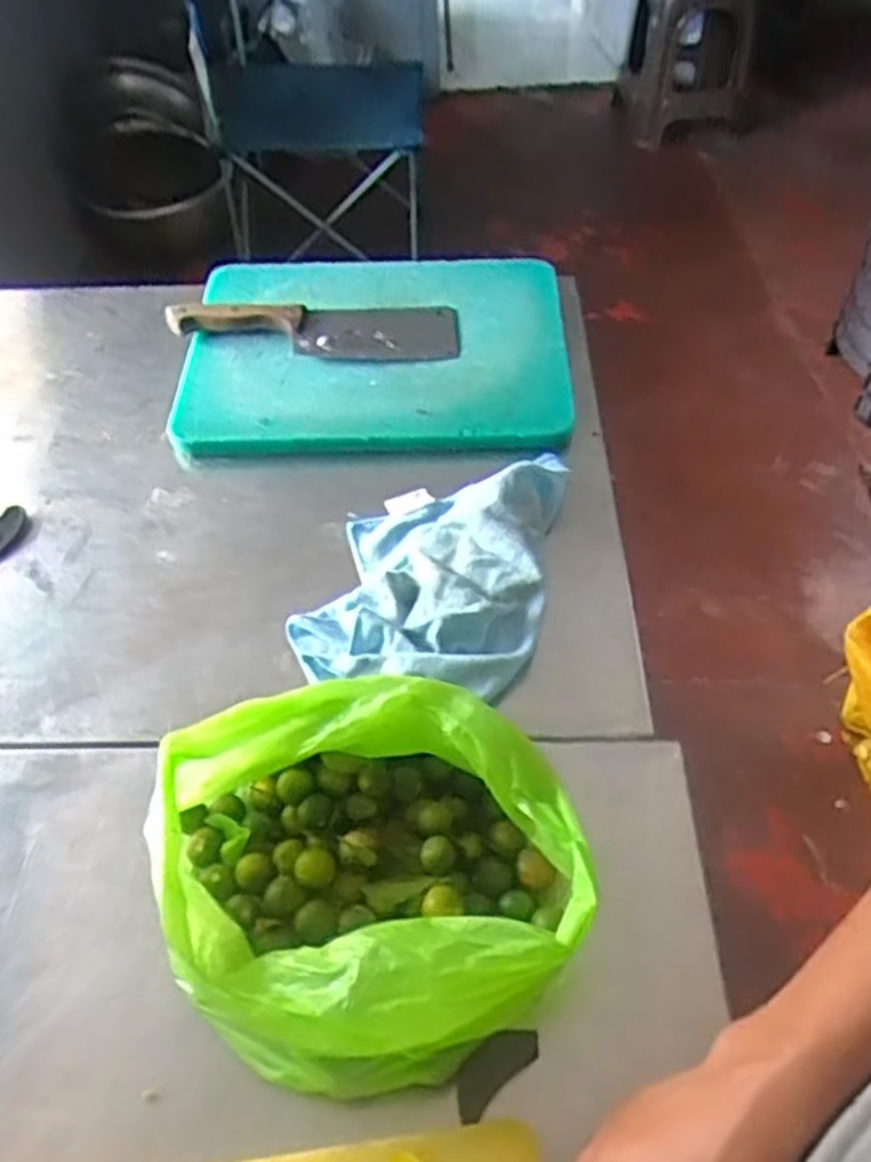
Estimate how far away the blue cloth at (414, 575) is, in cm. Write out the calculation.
Edges: (287, 620), (543, 620)
Physical size: about 21.7 cm
Size in the image = 543 - 287 = 256 px
Focal length: about 870 px
Distance = focal length * physical size / size in the image = 870 * 21.7 / 256 = 73.7 cm
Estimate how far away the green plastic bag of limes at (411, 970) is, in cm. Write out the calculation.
Edges: (151, 887), (595, 887)
Physical size: about 27.3 cm
Size in the image = 595 - 151 = 444 px
Distance = focal length * physical size / size in the image = 870 * 27.3 / 444 = 53.5 cm
